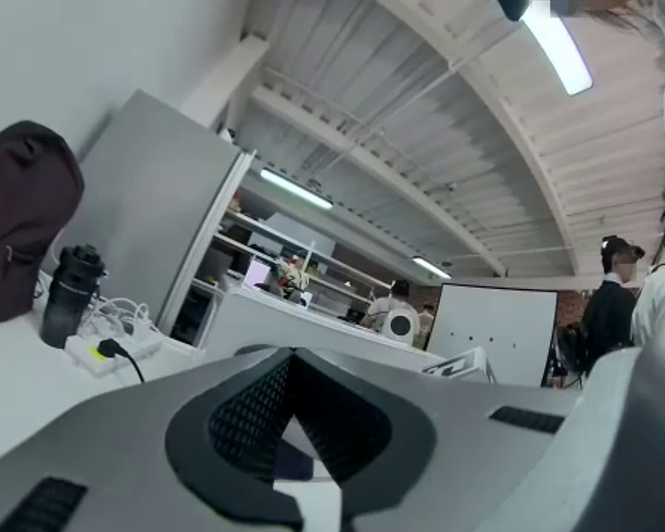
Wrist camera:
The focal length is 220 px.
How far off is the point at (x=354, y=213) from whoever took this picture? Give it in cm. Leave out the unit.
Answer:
433.6
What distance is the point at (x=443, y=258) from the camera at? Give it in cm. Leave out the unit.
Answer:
462.9
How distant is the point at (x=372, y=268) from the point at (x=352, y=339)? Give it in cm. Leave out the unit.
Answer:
469.7
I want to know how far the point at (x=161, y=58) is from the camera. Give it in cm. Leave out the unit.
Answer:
57.4
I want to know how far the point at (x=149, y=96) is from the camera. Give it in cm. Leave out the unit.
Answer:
52.0
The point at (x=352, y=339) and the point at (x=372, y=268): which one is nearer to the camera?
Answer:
point at (x=352, y=339)
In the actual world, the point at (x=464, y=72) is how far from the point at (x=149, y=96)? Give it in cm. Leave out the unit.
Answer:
185.3
